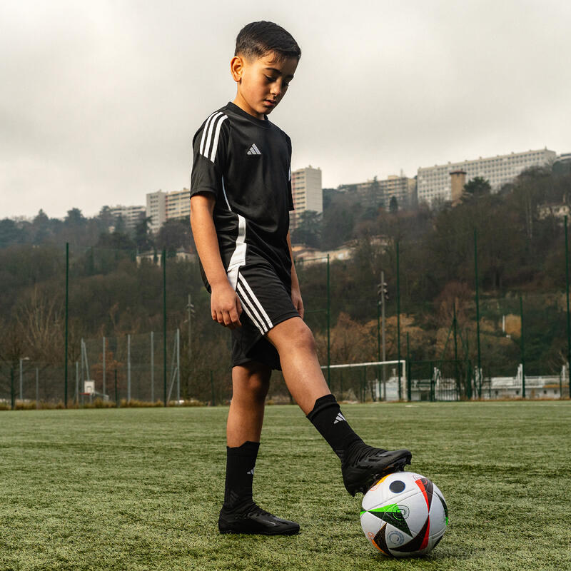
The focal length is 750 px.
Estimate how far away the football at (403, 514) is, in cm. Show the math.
Opposite edges: (359, 514), (448, 514)
Physical span ≈ 20.8 cm
Span in pixels = 448 − 359 = 89 px
Depth = focal length × physical span / span in pixels = 750 × 20.8 / 89 = 175.3 cm
